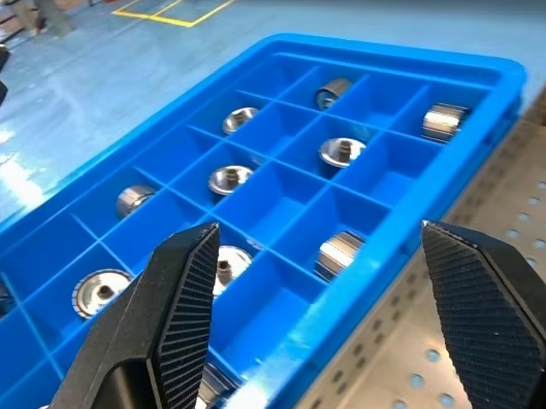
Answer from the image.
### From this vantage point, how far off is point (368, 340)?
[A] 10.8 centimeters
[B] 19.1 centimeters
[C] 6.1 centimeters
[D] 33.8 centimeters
B

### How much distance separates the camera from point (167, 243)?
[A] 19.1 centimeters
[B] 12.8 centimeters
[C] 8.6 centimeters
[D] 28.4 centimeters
C

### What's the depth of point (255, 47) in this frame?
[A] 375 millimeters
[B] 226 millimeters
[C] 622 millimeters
A

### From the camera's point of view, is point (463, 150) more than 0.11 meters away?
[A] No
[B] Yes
B

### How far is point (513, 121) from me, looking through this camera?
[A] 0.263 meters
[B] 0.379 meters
A

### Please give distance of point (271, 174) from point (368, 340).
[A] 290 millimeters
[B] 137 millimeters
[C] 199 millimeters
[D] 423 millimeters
B

